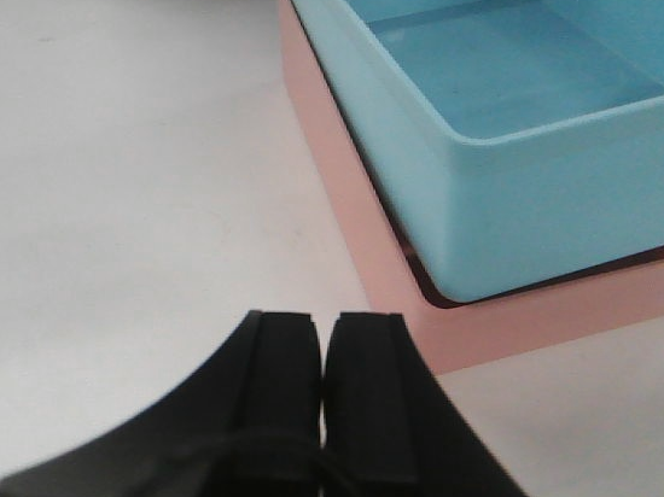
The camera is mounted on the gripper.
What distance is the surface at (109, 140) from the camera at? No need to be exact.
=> Somewhere near 43 centimeters.
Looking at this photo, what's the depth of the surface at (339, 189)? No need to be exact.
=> Around 37 centimeters.
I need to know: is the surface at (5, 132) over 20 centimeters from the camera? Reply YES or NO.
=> YES.
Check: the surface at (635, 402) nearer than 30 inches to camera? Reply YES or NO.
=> YES.
